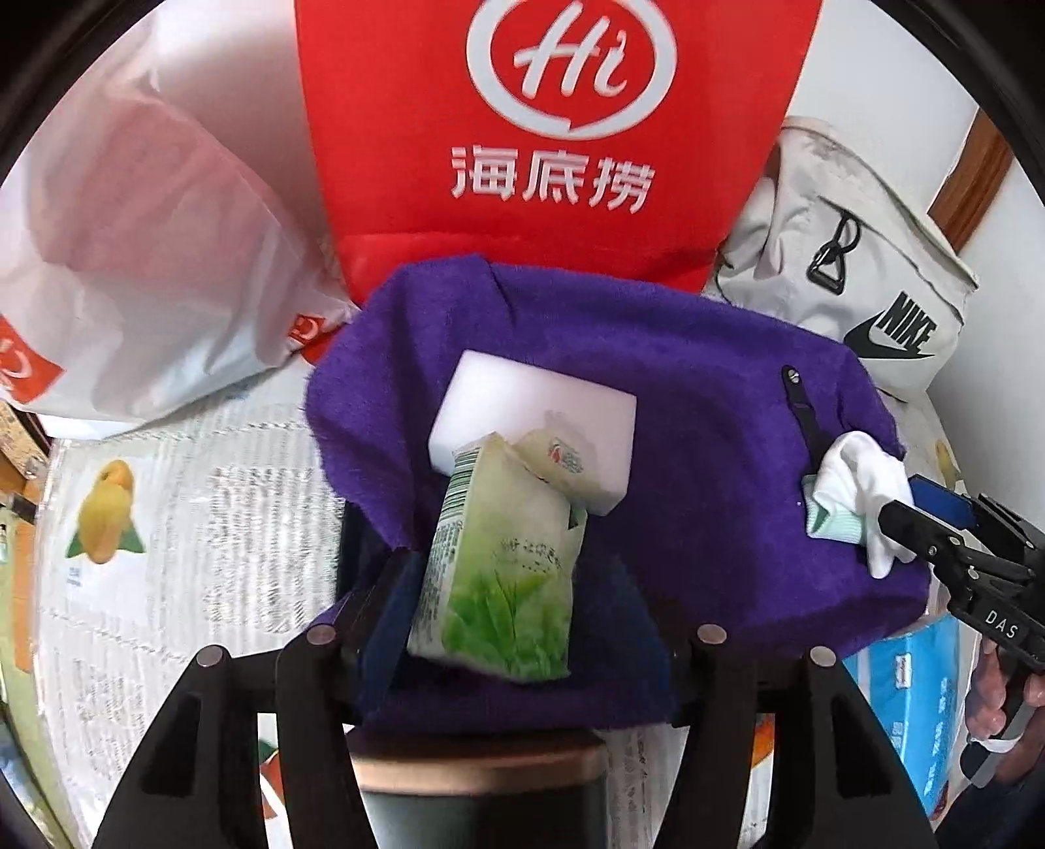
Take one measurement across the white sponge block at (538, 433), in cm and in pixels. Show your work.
Real span ≈ 7.9 cm
Edges: (441, 407), (631, 458)
Apparent span = √((631 - 441)² + (458 - 407)²) = 197 px
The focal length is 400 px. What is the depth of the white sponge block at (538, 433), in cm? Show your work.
Distance from the camera = focal length × real span / apparent span = 400 × 7.9 / 197 = 16.0 cm
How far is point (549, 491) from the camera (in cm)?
14.0
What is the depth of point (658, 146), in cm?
13.7
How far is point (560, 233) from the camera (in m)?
0.185
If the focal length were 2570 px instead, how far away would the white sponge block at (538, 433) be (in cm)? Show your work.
Distance from the camera = focal length × real span / apparent span = 2570 × 7.9 / 197 = 103.1 cm
